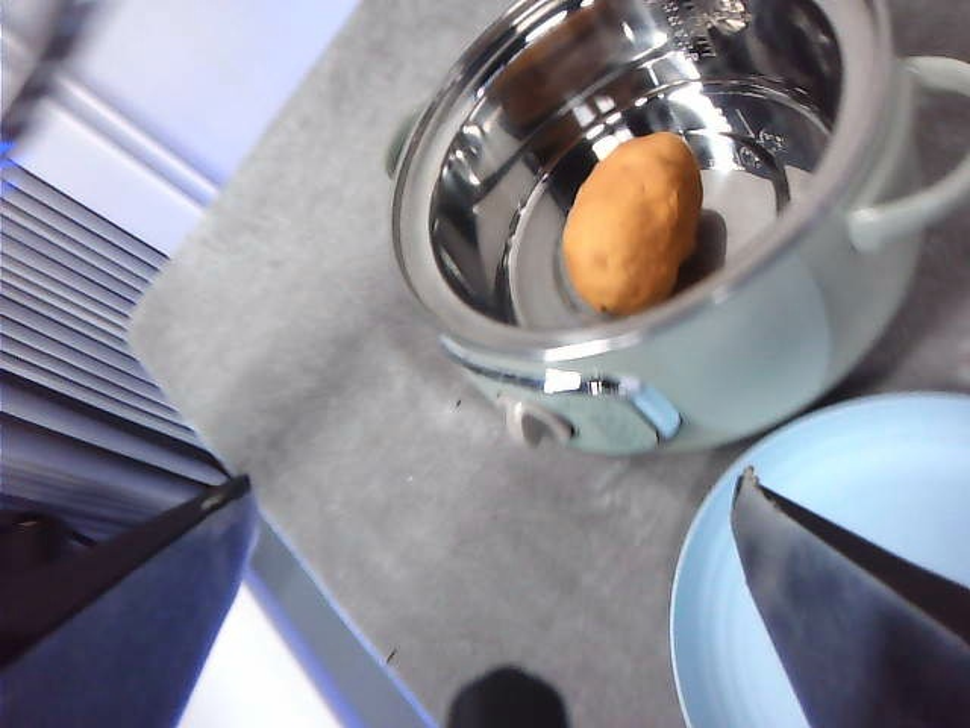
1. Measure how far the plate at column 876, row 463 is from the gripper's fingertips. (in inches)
9.7 inches.
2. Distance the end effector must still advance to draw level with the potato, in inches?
8.1 inches.
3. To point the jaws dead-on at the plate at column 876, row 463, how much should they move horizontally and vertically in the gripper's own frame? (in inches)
Right 6.8 inches, then down 3.3 inches.
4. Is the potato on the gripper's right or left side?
Right.
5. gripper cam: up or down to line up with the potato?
Up.
